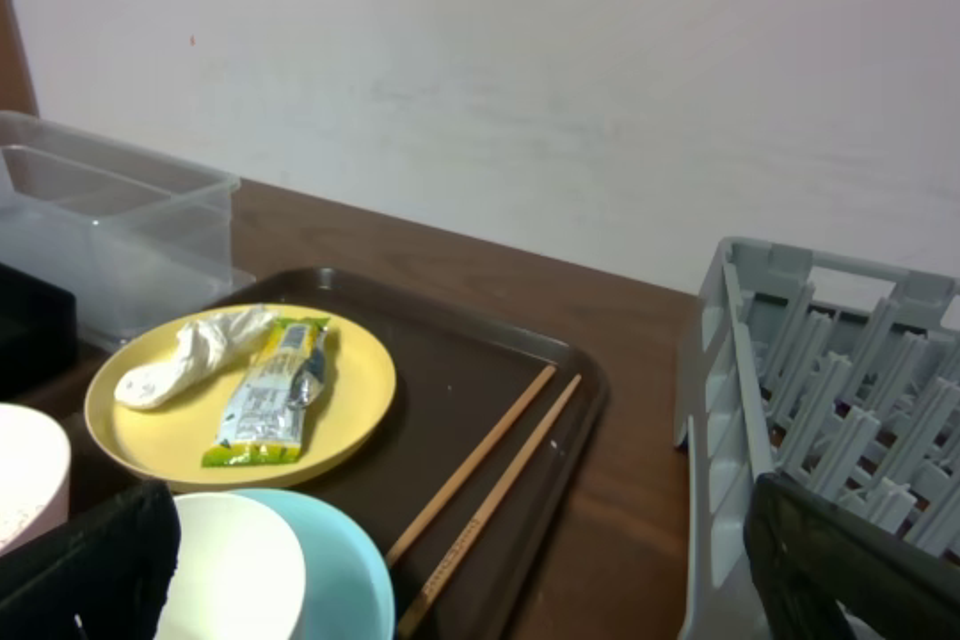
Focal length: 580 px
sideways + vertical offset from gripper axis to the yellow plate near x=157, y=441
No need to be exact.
Left: 0.17 m and down: 0.13 m.
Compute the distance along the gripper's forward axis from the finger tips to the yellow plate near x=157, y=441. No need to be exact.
Approximately 0.20 m.
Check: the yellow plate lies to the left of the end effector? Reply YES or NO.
YES
